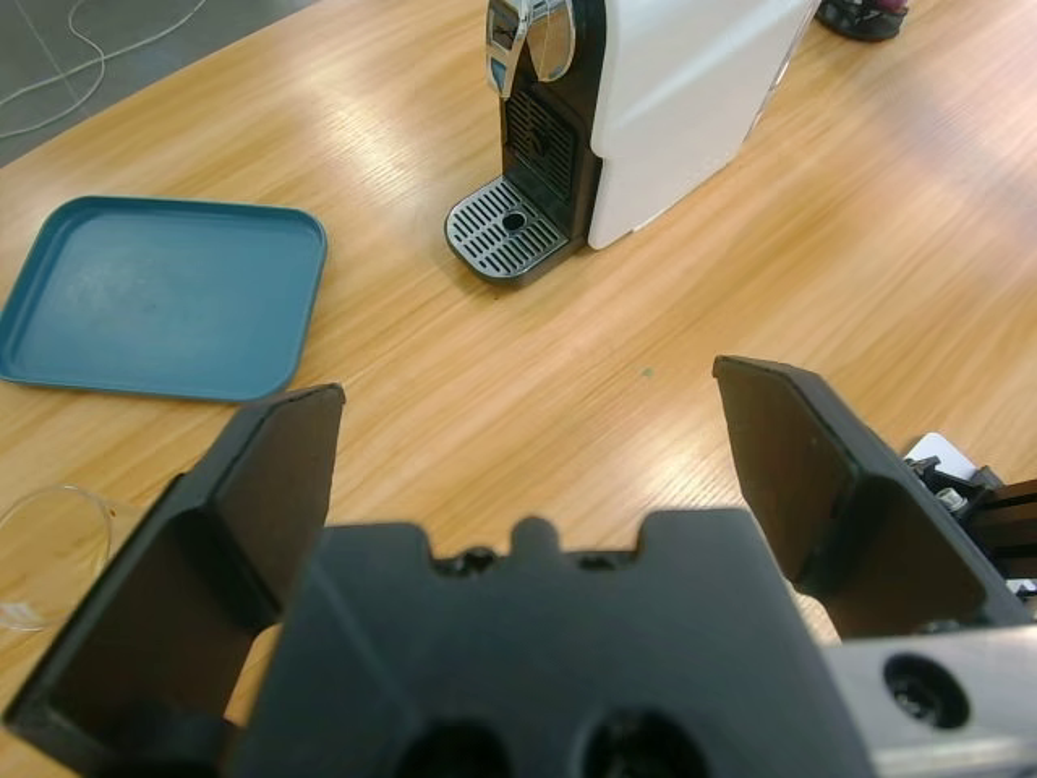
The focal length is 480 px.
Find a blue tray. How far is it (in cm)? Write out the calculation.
Position in the image: (174, 299)
Edges: (14, 284), (311, 309)
Size in the image = sqrt((311 - 14)^2 + (309 - 284)^2) = 298 px
Actual size ≈ 24.1 cm
Depth = focal length * actual size / size in the image = 480 * 24.1 / 298 = 38.8 cm
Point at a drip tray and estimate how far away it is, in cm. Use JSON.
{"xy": [498, 230], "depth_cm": 38.1}
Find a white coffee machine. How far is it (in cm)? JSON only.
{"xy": [632, 98], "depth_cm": 27.3}
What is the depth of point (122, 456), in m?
0.339
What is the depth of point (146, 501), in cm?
33.0
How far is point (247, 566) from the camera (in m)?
0.081
